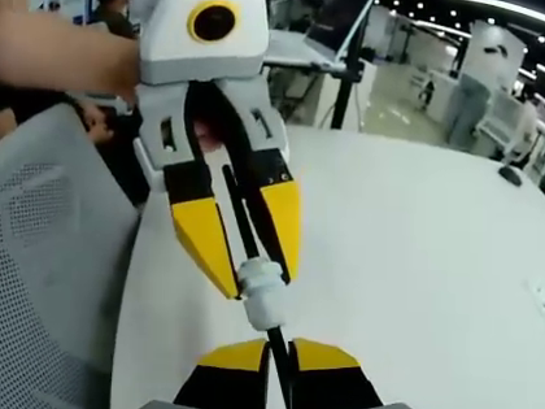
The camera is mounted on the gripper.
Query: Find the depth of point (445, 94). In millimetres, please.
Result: 3195 millimetres
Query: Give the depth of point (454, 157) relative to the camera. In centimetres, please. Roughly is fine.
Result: 63 centimetres
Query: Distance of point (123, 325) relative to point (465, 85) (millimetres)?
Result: 3800 millimetres
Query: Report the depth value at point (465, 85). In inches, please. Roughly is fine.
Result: 101 inches
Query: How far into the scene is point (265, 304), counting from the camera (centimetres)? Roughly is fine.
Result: 11 centimetres
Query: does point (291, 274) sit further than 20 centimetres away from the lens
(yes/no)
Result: no
